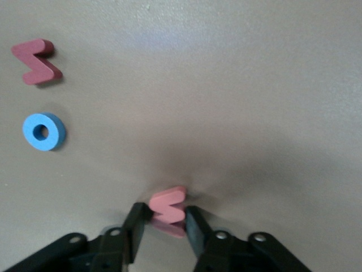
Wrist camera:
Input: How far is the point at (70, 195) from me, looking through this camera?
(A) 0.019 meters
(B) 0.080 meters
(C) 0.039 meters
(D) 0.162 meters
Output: D
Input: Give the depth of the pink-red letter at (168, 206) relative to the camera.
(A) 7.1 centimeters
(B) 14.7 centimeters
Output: B
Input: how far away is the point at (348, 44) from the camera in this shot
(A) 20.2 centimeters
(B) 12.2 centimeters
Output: B
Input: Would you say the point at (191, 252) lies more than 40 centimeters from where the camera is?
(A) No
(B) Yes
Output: A
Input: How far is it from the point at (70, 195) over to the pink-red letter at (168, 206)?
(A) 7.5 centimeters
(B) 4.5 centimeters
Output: A
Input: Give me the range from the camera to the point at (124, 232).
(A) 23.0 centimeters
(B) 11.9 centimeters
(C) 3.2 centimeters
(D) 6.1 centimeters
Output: B
